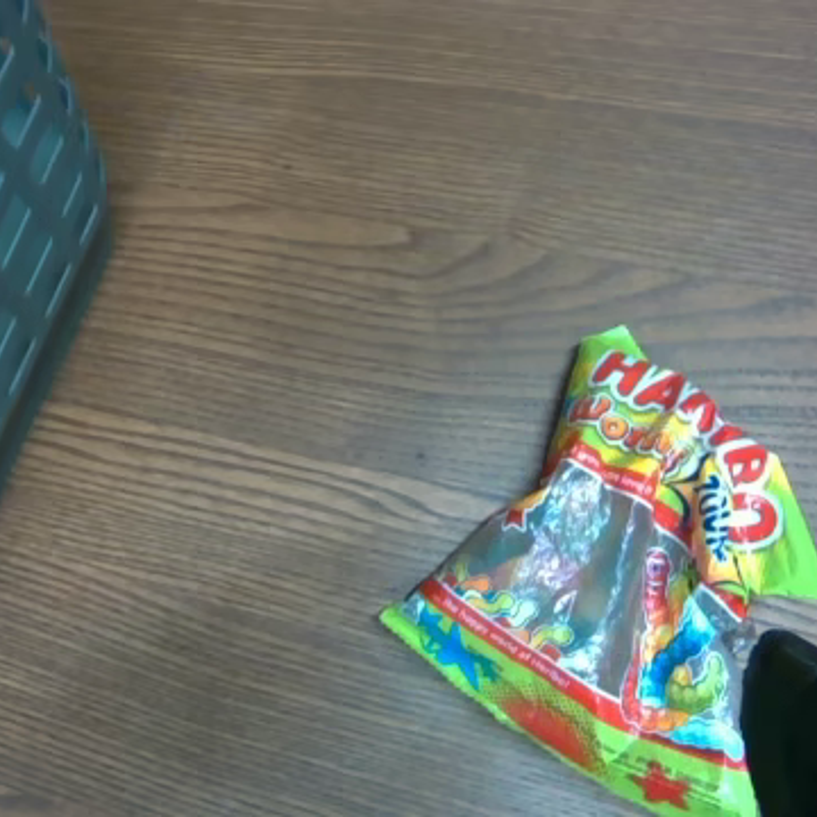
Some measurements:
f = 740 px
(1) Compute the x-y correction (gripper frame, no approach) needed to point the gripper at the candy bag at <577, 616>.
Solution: right by 8.4 cm and down by 11.1 cm
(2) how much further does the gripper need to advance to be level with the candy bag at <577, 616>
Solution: 13.5 cm
